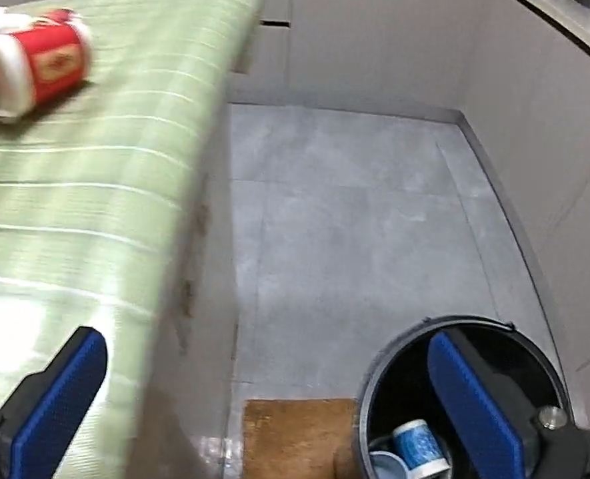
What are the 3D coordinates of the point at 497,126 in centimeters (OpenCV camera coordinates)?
(85.0, -45.6, 149.9)

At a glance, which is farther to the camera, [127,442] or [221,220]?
[221,220]

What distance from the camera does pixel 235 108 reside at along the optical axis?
1817 millimetres

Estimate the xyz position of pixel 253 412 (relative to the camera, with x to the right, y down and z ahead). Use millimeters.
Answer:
(-56, 251, 551)

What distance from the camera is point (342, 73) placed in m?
1.707

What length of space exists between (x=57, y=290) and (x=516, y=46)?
1.653m

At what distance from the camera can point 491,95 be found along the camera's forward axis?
4.992 ft

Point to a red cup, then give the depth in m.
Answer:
(43, 68), 0.223 m

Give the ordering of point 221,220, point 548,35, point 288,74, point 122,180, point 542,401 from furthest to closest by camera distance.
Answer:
point 288,74 → point 548,35 → point 221,220 → point 542,401 → point 122,180

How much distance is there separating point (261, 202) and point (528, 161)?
999mm

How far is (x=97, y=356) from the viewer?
10.0 cm

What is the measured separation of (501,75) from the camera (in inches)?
55.83

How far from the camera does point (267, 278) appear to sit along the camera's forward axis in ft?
4.030

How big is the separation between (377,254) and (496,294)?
1.456ft

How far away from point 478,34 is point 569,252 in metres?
1.033

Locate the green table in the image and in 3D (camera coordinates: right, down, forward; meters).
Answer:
(116, 164), at (-0.101, -0.042, 0.214)

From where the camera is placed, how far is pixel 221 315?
0.684 meters

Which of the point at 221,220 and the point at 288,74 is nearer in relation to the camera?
the point at 221,220

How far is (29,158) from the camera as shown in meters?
0.215
